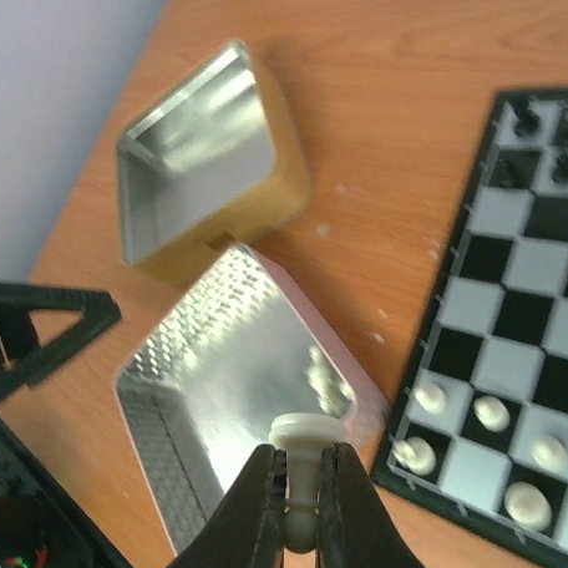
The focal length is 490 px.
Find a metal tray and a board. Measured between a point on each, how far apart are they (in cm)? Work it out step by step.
Metal tray: pixel (234, 360), depth ≈ 41.1 cm
Board: pixel (564, 302), depth ≈ 27.6 cm
Offset across the image ≈ 21.2 cm
Depth offset = 41.1 - 27.6 = 13.5 cm
Straight-line distance = √(offset across the image² + depth offset²) = √(21.2² + 13.5²) = 25.1 cm
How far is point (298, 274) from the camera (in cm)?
40.7
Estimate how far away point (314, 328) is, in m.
0.334
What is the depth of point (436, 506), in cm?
28.0
